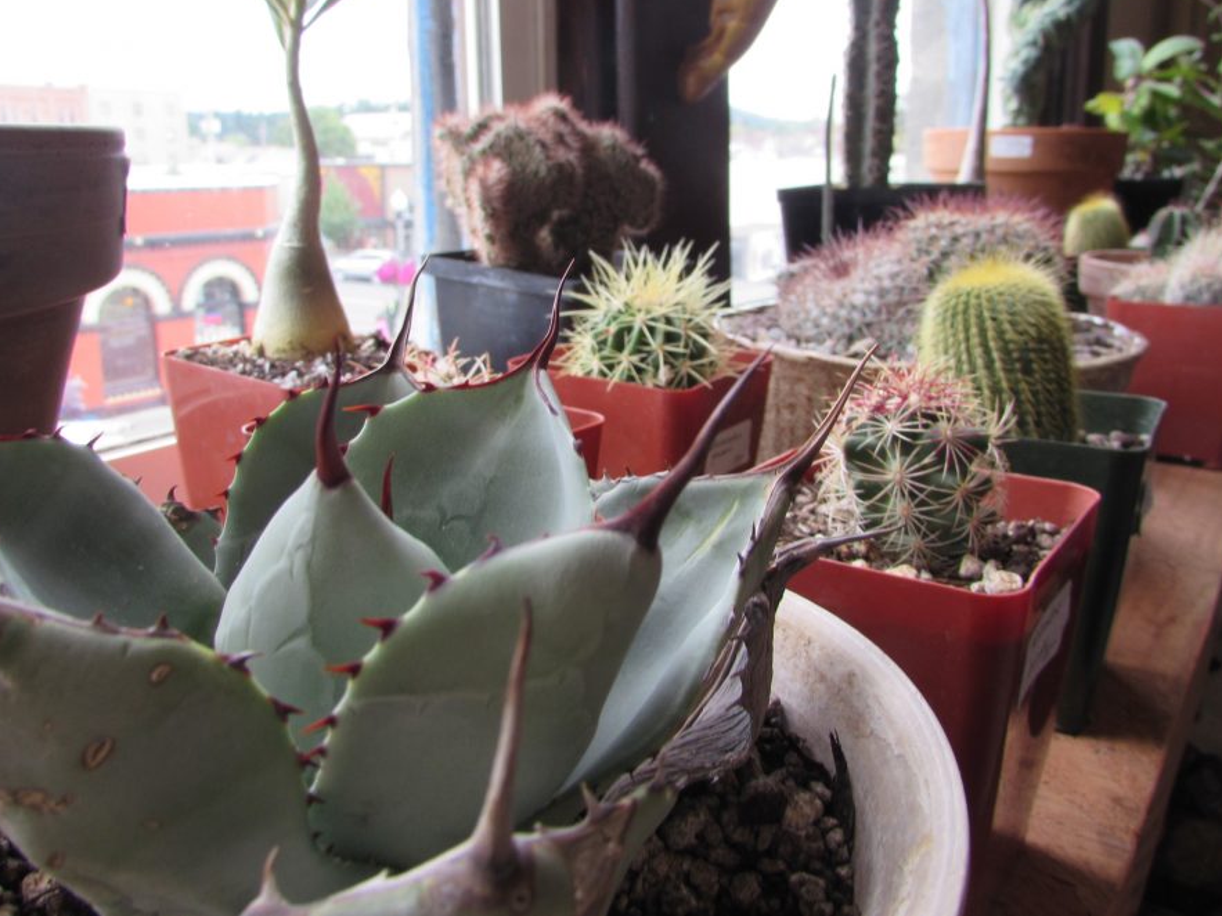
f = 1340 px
| the black plastic pot near (1106, 526) / the potted plant near (1048, 428) distance | 2 inches |
| the potted plant near (1048, 428) distance from viewpoint | 16 inches |
| bigger of the black plastic pot near (1106, 526) and the tan plastic pot near (1034, 161) | the tan plastic pot |
| distance from the tan plastic pot near (1034, 161) to the agave leaf near (460, 695) | 30 inches |
| the potted plant near (1048, 428) longest visible dimension | 6 inches |
